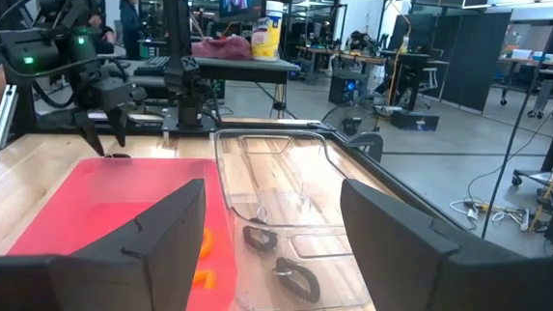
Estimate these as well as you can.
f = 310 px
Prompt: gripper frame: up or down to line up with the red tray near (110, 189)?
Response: Down.

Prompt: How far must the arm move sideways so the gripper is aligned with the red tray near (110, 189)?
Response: 204 mm to the left.

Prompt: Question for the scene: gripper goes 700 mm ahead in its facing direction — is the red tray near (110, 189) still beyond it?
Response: No.

